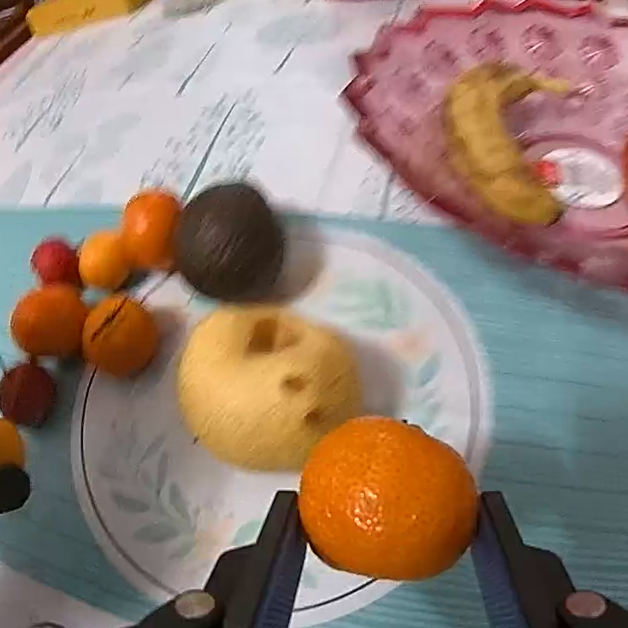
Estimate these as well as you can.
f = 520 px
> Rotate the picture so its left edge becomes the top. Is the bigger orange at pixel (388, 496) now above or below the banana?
above
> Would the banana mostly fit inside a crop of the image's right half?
yes
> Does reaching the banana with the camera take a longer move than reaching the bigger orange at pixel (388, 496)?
yes
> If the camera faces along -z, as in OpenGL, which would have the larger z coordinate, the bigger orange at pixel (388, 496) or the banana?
the bigger orange
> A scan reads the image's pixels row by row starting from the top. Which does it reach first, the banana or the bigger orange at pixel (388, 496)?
the banana
